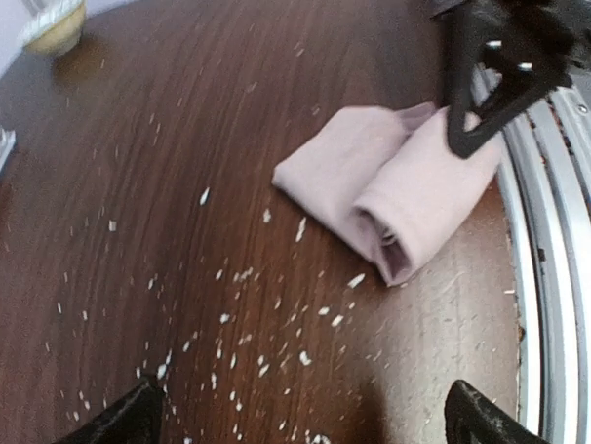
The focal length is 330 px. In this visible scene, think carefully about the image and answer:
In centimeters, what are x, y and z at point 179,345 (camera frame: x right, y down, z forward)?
(-6.1, 6.5, 15.7)

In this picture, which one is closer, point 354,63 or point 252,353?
point 252,353

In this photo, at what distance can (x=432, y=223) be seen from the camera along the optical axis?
143mm

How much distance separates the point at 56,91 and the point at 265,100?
0.911 feet

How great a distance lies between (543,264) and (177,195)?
9.31 inches

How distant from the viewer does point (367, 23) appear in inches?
10.82

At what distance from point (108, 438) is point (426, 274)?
0.16 metres

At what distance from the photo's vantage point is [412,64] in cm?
24.0

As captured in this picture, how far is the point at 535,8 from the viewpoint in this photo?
0.345 ft

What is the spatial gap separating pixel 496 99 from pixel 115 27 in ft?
1.49

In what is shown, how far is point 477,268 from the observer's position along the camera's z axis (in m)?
0.16

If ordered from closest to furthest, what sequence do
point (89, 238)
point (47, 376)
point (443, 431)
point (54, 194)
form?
point (443, 431) → point (47, 376) → point (89, 238) → point (54, 194)

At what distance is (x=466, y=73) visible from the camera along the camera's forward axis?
135 mm

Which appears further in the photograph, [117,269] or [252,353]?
[117,269]

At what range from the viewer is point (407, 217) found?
140mm

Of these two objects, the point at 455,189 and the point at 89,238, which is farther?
the point at 89,238

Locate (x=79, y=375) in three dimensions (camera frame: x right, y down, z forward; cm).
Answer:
(-13.0, 9.0, 15.3)

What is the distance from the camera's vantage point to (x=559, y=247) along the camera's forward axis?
159 mm

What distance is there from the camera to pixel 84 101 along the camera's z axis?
0.897ft

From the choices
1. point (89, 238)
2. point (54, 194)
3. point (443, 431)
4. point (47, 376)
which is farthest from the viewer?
point (54, 194)

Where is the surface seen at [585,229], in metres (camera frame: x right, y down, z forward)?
(0.193, 0.003, 0.160)

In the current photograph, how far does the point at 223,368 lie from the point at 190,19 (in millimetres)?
363

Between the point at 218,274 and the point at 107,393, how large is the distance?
9.7cm
